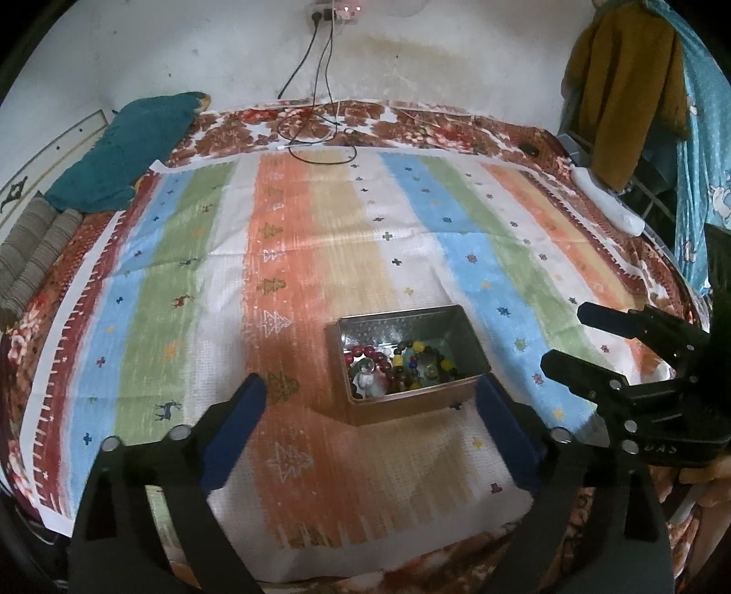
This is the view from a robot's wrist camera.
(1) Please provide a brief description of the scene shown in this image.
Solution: An open metal container holding colourful beads rests on a striped, patterned cloth over a bed-like surface, with black gripper parts in the foreground and cables against a pale wall.
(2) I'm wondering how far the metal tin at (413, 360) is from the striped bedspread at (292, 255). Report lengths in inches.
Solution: That's roughly 9.6 inches.
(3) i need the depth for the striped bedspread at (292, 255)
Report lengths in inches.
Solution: It's about 16.6 inches away.
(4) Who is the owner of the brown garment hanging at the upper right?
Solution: The owner of the garment cannot be determined from the photograph.
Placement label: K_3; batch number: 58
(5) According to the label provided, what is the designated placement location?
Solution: K_3
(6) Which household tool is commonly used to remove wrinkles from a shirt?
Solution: A clothes iron.
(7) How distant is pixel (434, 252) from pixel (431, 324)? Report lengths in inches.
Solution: Approximately 7.0 inches.
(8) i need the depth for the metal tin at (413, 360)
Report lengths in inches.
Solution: 12.7 inches.
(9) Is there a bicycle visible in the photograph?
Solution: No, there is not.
